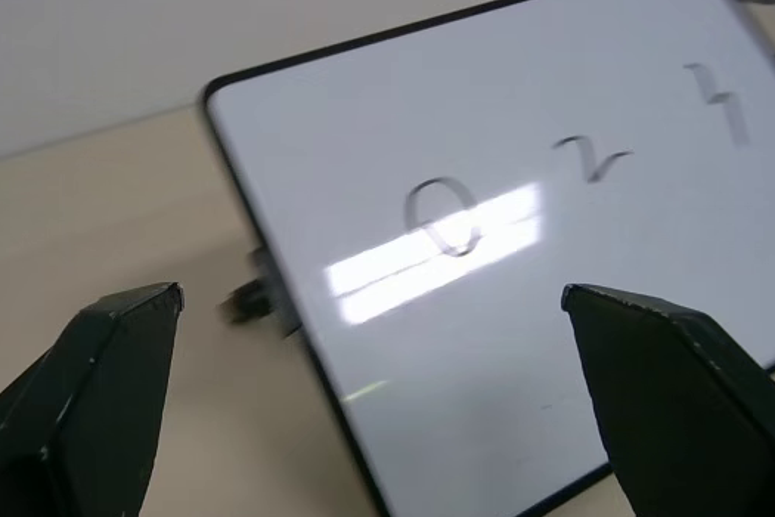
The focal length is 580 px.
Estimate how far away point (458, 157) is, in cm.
23.0
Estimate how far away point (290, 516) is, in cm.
22.1
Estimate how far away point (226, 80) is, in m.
0.224
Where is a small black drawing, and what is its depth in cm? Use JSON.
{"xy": [727, 99], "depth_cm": 26.1}
